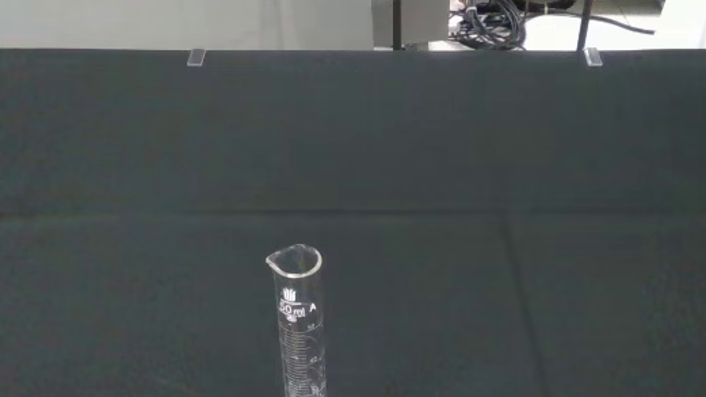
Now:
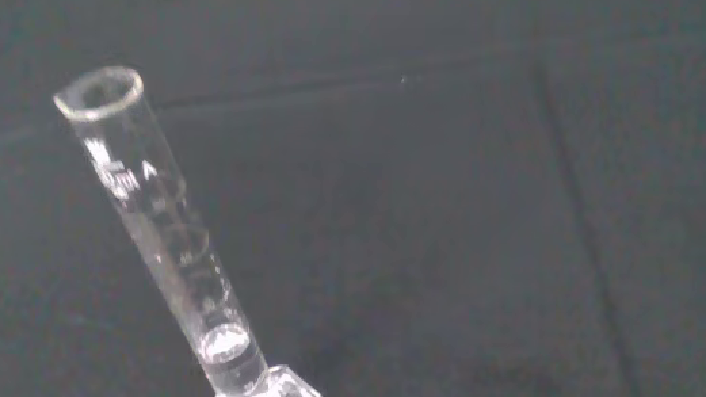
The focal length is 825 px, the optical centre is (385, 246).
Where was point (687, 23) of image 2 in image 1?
[609, 209]
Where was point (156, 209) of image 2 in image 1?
[308, 329]
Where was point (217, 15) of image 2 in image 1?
[252, 139]
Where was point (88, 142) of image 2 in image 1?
[285, 289]
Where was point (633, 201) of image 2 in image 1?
[567, 339]
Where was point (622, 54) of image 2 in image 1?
[563, 226]
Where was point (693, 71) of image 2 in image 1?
[611, 247]
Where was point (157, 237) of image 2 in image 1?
[301, 346]
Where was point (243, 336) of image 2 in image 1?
out of view
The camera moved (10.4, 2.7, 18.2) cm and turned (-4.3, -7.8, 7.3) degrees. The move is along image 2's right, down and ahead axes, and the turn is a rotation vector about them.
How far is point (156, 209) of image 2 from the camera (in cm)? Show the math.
In image 1: (308, 329)
Lens distortion: small
Without the rotation = (308, 329) rotated by (4.3, 7.8, -7.3) degrees = (428, 269)
Shift in x = 428 − 156 = 272 px
Pixels from centre = 428 − 385 = 43 px
Depth = (focal length × move right − pixels from centre × move ahead) / shift = (825 × 10.4 − 43 × 18.2) / 272 = (8580 − 782.6) / 272 = 7797.4 / 272 = 28.7 cm
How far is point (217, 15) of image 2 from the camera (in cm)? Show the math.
In image 1: (252, 139)
Lens distortion: small
Without the rotation = (252, 139) rotated by (4.3, 7.8, -7.3) degrees = (348, 88)
Shift in x = 348 − 217 = 131 px
Pixels from centre = 348 − 385 = -37 px
Depth = (focal length × move right − pixels from centre × move ahead) / shift = (825 × 10.4 − (-37) × 18.2) / 131 = (8580 − (-673.4)) / 131 = 9253.4 / 131 = 70.6 cm
